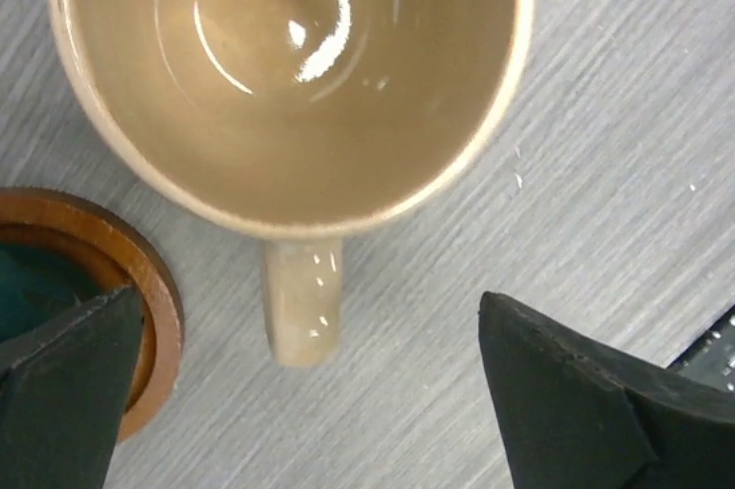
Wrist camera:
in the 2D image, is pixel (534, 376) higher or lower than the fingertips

lower

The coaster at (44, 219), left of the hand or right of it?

left

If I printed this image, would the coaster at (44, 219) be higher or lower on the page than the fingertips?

higher

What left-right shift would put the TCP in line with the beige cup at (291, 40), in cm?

0.6 to the left

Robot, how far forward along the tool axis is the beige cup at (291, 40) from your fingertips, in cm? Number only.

8.6

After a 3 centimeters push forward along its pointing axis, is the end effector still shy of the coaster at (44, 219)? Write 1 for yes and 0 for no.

1

